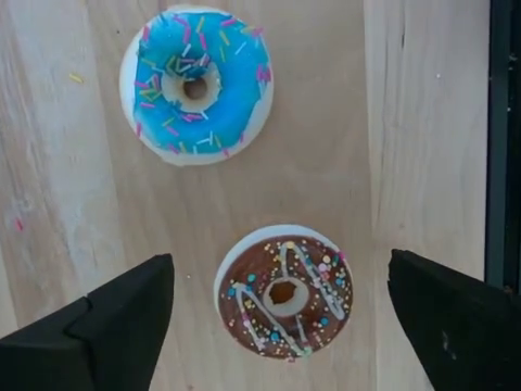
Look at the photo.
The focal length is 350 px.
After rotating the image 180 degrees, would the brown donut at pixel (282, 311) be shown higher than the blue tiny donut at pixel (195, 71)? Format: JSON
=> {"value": "yes"}
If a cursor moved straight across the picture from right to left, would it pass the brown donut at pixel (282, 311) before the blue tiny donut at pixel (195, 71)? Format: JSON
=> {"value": "yes"}
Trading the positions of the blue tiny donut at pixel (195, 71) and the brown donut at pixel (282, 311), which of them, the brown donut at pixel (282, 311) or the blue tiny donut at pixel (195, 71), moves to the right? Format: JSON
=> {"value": "the blue tiny donut"}
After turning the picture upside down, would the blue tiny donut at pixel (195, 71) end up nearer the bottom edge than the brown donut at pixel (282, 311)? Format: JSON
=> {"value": "yes"}
